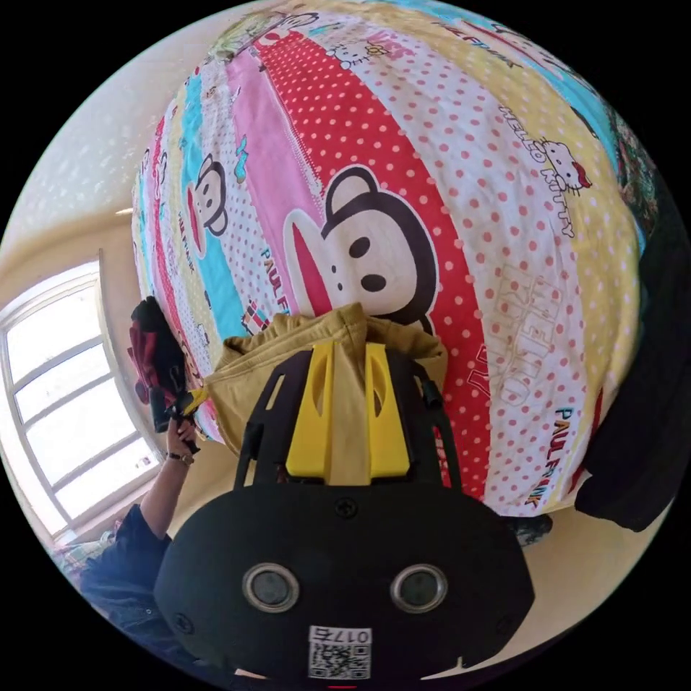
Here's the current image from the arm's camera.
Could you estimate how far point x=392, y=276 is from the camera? 16.2 cm
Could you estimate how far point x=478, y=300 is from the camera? 13.3 cm
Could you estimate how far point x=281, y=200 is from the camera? 19.0 cm
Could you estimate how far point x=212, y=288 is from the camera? 31.2 cm
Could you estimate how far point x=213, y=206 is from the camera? 24.7 cm
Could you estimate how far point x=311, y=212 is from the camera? 17.7 cm
